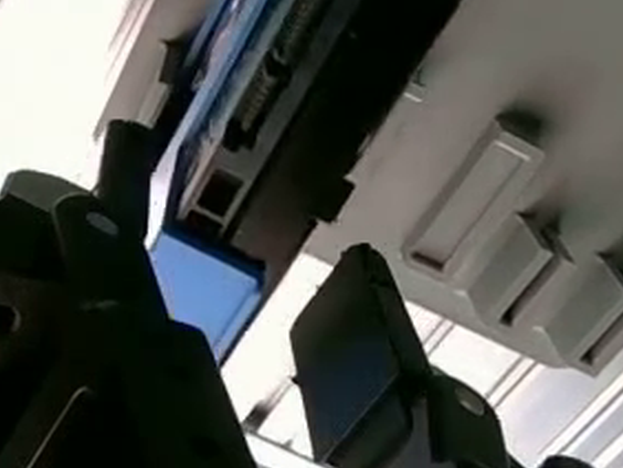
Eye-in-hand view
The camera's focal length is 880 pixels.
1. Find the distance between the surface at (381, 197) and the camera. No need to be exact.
I'd estimate 32 centimetres.
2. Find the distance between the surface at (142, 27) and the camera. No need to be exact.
I'd estimate 29 centimetres.
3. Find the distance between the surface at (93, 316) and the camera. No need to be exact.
I'd estimate 9 centimetres.
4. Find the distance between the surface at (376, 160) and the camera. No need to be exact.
I'd estimate 31 centimetres.
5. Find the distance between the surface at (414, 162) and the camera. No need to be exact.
I'd estimate 31 centimetres.
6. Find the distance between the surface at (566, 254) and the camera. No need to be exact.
I'd estimate 32 centimetres.
